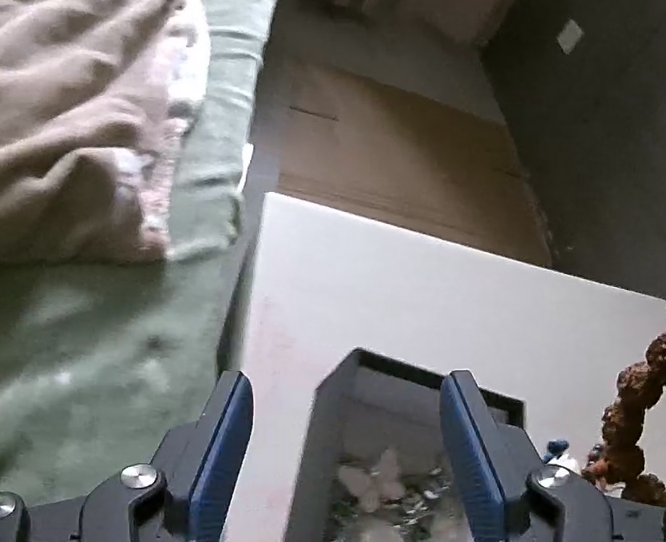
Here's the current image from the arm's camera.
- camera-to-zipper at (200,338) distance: not in frame
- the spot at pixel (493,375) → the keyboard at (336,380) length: not in view
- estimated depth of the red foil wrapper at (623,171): not found
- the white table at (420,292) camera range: 0.34m
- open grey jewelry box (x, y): (332,468)
